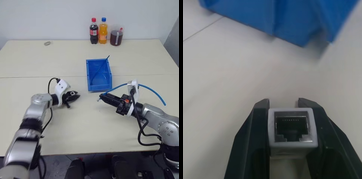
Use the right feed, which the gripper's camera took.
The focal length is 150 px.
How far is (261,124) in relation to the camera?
0.067 m

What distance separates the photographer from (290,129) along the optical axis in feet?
0.225

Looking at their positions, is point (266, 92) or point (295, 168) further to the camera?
point (266, 92)

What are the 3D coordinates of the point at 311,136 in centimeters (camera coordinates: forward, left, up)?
(6.3, -1.7, -2.0)

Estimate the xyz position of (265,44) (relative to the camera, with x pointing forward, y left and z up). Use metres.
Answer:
(0.139, 0.007, 0.042)

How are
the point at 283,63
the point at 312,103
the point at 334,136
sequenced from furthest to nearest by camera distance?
the point at 283,63, the point at 312,103, the point at 334,136

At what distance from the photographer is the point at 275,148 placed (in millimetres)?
66

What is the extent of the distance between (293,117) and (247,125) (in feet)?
0.070

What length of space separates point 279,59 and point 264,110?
0.219ft

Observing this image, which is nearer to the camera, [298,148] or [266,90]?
[298,148]

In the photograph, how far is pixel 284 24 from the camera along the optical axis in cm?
12.1

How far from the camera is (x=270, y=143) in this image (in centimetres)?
6.3

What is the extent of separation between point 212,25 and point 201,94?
0.284 ft

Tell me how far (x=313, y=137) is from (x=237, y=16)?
136mm

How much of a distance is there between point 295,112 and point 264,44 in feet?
0.295

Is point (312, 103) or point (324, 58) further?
point (324, 58)

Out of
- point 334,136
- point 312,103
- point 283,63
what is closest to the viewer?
point 334,136

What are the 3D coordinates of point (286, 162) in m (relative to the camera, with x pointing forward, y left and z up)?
(0.080, -0.008, -0.040)

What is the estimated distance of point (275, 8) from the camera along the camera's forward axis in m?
0.108

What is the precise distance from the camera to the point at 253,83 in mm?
113

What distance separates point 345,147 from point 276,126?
2.9 cm

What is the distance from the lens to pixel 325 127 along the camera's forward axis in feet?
0.213

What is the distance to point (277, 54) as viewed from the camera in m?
0.133
